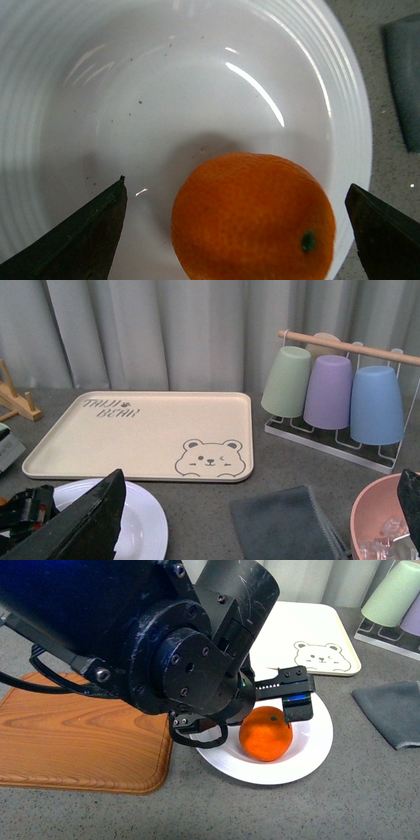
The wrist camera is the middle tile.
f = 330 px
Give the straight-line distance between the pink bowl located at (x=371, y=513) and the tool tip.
13.6 inches.
